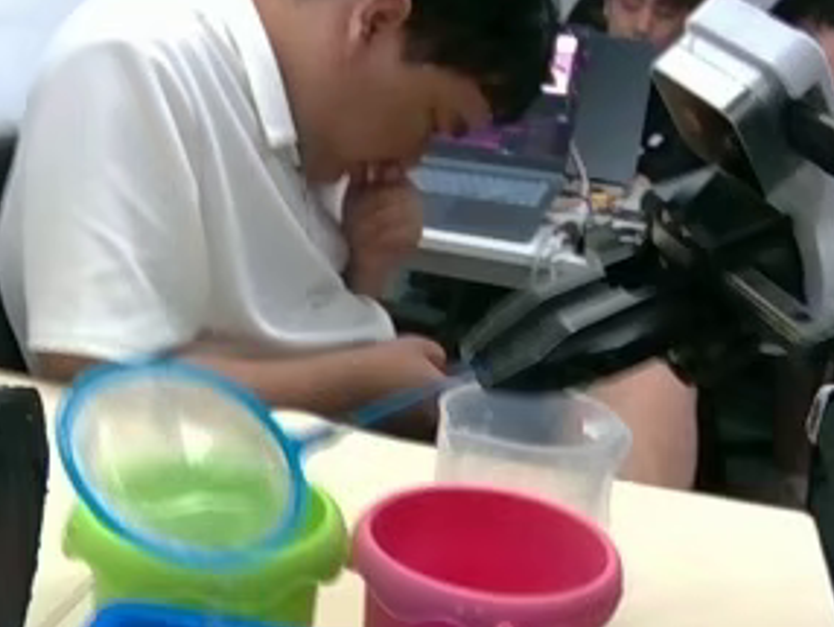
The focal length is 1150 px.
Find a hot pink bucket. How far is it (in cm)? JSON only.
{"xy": [427, 546], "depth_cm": 48.6}
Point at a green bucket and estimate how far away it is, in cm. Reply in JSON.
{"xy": [278, 590], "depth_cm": 44.1}
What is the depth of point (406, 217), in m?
1.068
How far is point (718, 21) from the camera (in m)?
0.337
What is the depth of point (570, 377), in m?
0.442
